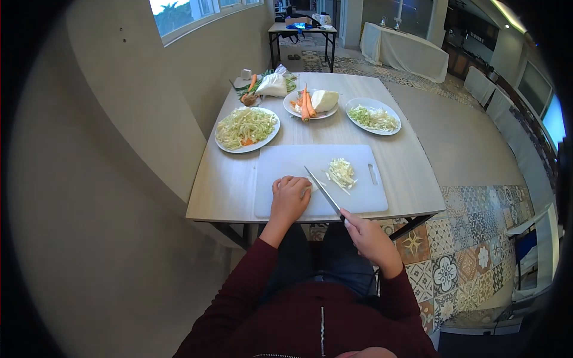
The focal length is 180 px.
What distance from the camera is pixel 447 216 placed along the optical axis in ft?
3.573

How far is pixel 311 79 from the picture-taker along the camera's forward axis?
79.8 centimetres

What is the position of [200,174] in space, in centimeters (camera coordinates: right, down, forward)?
(-27.8, -2.8, 53.0)

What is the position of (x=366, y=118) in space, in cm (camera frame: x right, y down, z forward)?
(27.0, -22.8, 57.8)

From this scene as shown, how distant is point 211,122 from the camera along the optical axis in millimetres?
662

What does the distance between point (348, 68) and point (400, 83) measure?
87.8cm

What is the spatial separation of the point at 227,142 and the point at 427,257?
140.6cm

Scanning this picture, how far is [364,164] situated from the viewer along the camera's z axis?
0.511 m

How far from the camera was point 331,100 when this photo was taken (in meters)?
0.587

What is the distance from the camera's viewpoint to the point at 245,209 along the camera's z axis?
463 mm

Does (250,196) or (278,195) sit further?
(250,196)

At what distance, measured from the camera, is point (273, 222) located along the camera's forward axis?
1.317 feet

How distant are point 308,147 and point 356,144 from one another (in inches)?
6.28

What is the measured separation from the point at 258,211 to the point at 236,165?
6.80 inches

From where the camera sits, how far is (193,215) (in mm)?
456

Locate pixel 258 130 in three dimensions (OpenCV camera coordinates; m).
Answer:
(-0.098, -0.169, 0.557)

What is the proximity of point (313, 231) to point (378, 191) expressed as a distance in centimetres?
74.7

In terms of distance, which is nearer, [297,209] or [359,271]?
[297,209]

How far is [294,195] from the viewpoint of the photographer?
1.364 feet

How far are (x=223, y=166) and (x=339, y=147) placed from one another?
366mm
